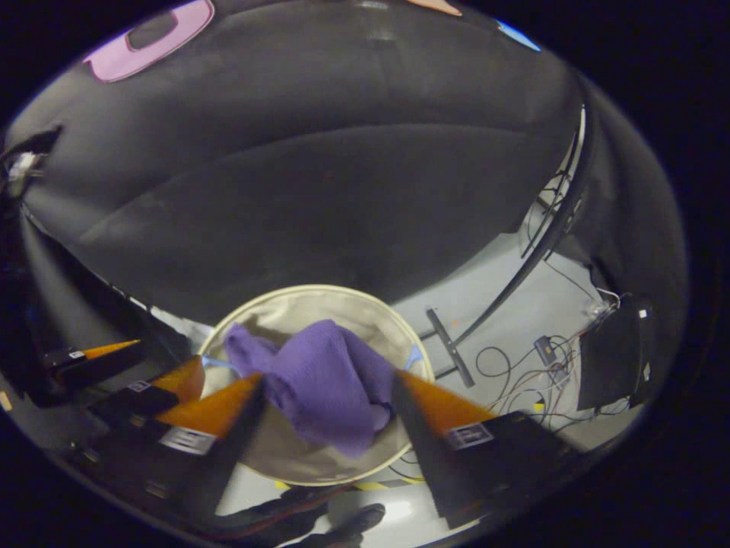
Along the camera's viewing axis, the point at (428,176) is 45.6 centimeters out.
The range offset of the point at (147,323) beyond the point at (293,136) is 20.8 centimeters.
Seen from the camera, the point at (194,255) lies at a depth of 42.7 centimeters.
